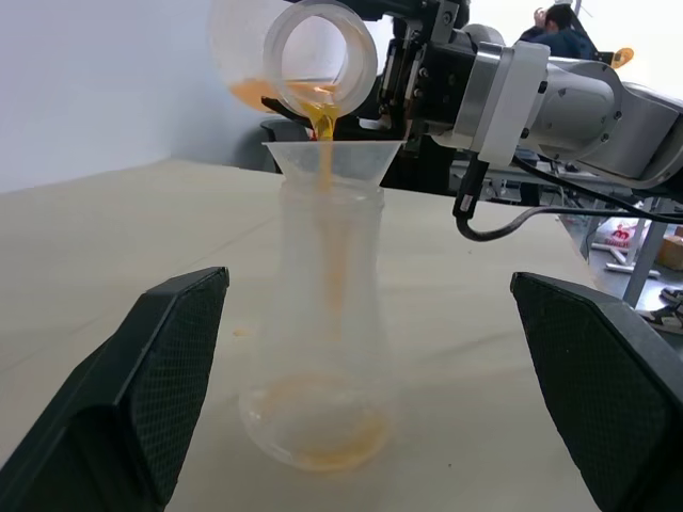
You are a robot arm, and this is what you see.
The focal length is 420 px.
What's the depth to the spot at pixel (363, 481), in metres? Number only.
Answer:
0.206
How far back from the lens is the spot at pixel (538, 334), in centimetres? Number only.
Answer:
8.9
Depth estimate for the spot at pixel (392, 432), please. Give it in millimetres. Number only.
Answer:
236
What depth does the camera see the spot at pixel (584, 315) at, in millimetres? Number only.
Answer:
74
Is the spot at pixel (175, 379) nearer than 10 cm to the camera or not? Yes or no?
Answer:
yes
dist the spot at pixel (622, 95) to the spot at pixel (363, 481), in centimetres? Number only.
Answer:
25.2
